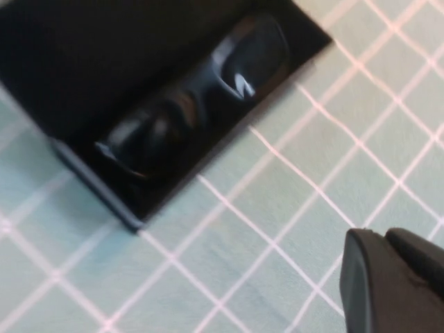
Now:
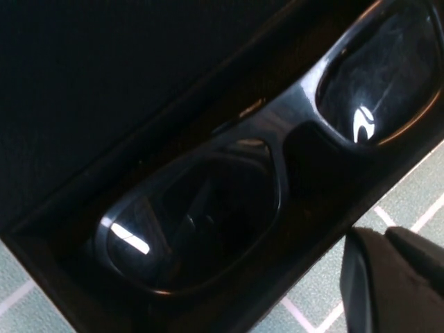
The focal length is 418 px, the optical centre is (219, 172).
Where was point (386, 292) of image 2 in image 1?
on the gripper
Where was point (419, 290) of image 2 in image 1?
on the gripper
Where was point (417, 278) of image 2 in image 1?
on the gripper
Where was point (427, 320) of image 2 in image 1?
on the gripper
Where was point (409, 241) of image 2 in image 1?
on the gripper
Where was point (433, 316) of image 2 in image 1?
on the gripper
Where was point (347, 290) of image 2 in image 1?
on the gripper
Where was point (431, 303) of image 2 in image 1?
on the gripper
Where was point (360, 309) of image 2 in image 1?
on the gripper
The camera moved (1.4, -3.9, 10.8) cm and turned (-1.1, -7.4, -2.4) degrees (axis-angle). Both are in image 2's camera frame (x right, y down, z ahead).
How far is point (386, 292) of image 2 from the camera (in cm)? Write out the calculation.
In image 1: it moves with the camera, so can't triangulate
Estimated depth ≈ 8.0 cm
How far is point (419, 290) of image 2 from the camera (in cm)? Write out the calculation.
In image 1: it moves with the camera, so can't triangulate
Estimated depth ≈ 8.1 cm
